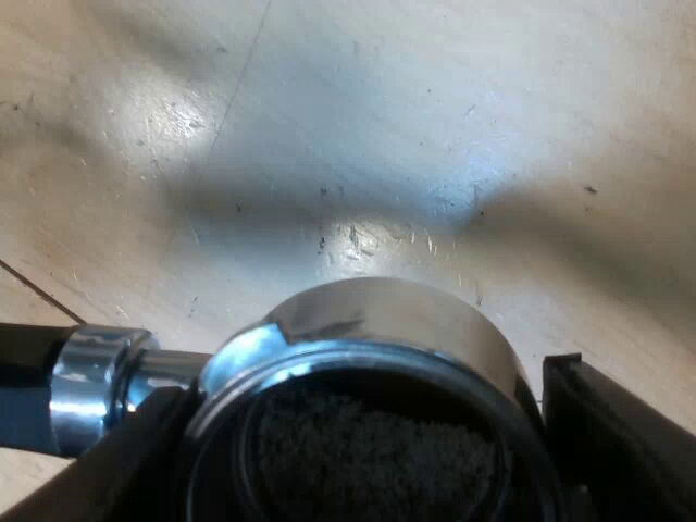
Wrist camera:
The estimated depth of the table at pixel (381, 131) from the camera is 26.8 centimetres.
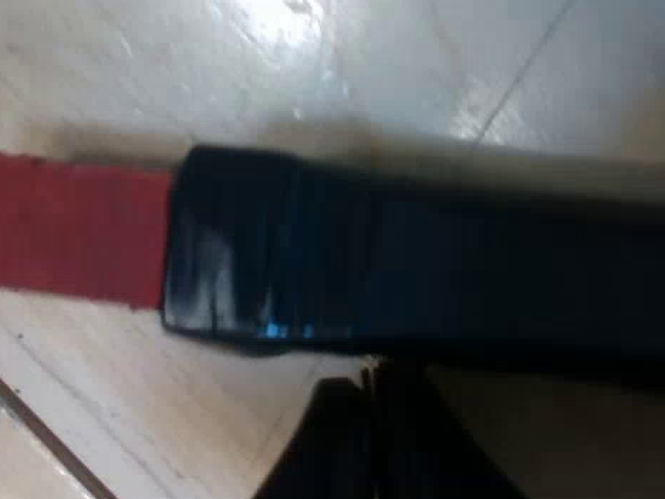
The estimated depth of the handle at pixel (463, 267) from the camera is 9.7 centimetres.
